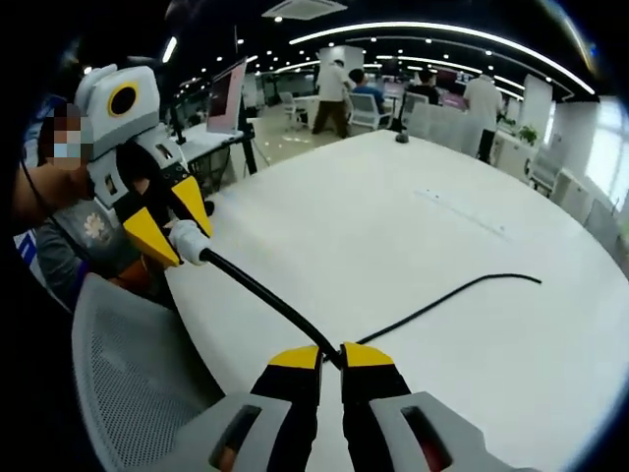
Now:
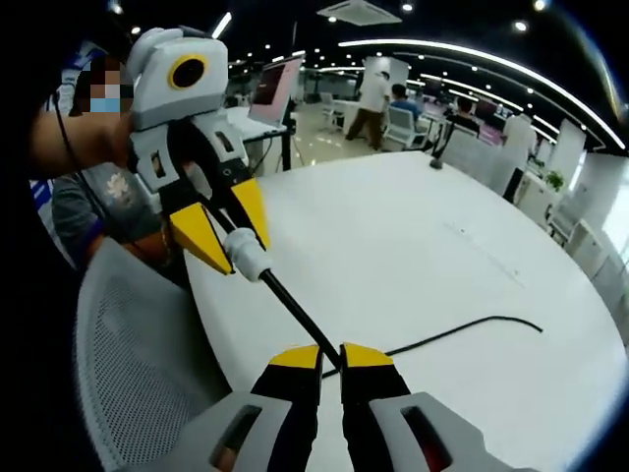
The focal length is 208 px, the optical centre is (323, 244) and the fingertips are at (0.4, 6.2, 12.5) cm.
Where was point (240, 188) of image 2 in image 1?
[179, 187]
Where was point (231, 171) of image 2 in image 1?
[170, 174]
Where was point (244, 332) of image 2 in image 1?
[229, 335]
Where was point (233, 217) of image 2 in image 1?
[178, 215]
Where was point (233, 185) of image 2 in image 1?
[173, 185]
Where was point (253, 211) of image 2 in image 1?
[192, 205]
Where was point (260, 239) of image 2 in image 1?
[202, 227]
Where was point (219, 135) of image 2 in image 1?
[159, 147]
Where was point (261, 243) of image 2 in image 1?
[203, 230]
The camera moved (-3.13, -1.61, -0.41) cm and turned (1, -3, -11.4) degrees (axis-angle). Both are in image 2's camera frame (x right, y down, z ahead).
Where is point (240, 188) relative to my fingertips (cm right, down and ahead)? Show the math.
Match in image 1: (179, 187)
Lens distortion: too large to triangulate
Estimated depth ~ 13.3 cm
Right of the camera ~ -5.8 cm
Down from the camera ~ -3.9 cm
From the fingertips = (right, down, depth) - fingertips = (-5.8, -3.9, 13.3) - (0.4, 6.2, 12.5) = (-6.2, -10.1, 0.8) cm
Between the fingers? no
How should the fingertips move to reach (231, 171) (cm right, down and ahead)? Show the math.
Match in image 1: (170, 174)
Lens distortion: too large to triangulate
Estimated depth ~ 13.2 cm
Right of the camera ~ -6.6 cm
Down from the camera ~ -5.2 cm
From the fingertips = (right, down, depth) - fingertips = (-6.6, -5.2, 13.2) - (0.4, 6.2, 12.5) = (-7.0, -11.4, 0.7) cm
Between the fingers? no
